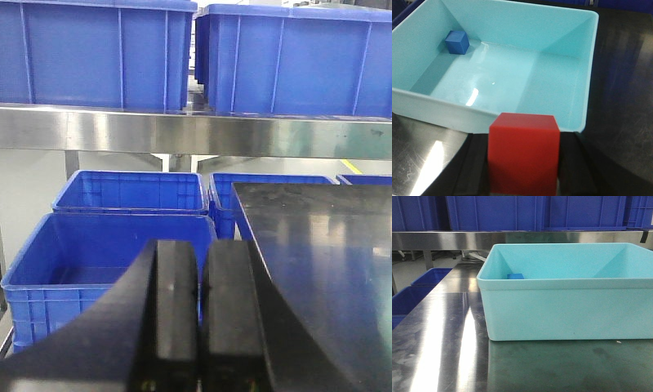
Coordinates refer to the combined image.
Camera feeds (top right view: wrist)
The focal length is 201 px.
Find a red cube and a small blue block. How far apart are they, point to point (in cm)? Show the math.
Red cube: at (523, 152), depth ≈ 9.4 cm
Small blue block: at (457, 43), depth ≈ 41.6 cm
Gap in the image plane ≈ 18.5 cm
Depth gap = 41.6 − 9.4 = 32.2 cm
Straight-line distance = √(gap in the image plane² + depth gap²) = √(18.5² + 32.2²) = 37.1 cm
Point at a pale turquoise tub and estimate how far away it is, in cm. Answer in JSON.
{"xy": [502, 77], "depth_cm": 39.6}
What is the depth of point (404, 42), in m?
0.35
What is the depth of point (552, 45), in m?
0.42
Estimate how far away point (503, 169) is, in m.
0.10
